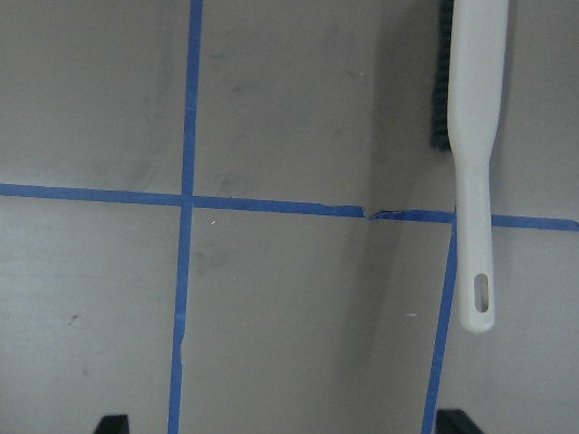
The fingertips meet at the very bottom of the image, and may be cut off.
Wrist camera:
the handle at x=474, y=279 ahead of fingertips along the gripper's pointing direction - 8.4 in.
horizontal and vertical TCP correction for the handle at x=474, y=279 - 6.3 in right, 0.4 in up.
